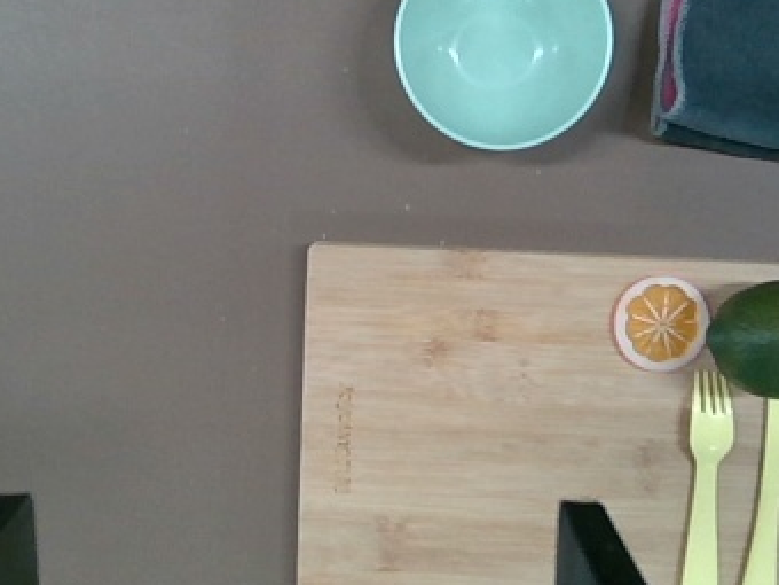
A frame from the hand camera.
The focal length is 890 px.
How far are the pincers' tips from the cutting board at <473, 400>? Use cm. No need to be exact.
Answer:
39
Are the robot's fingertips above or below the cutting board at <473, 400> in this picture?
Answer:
below
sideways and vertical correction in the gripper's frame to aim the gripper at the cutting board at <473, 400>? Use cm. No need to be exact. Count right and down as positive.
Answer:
(8, 11)
